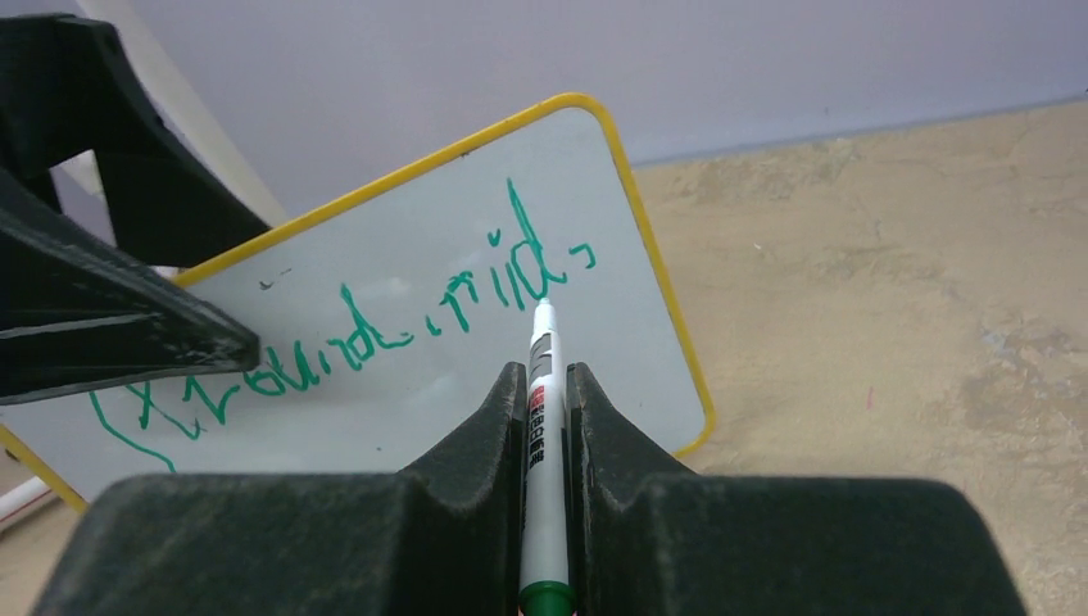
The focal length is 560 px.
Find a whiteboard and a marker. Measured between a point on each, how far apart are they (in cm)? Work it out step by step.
Whiteboard: pixel (382, 291), depth ≈ 23.6 cm
Marker: pixel (545, 413), depth ≈ 12.6 cm
Offset in the image plane ≈ 7.8 cm
Depth offset = 23.6 - 12.6 = 11.0 cm
Distance = √(offset in the image plane² + depth offset²) = √(7.8² + 11.0²) = 13.5 cm
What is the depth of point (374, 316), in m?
0.239
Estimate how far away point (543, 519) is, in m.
0.096
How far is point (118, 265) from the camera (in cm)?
16.9
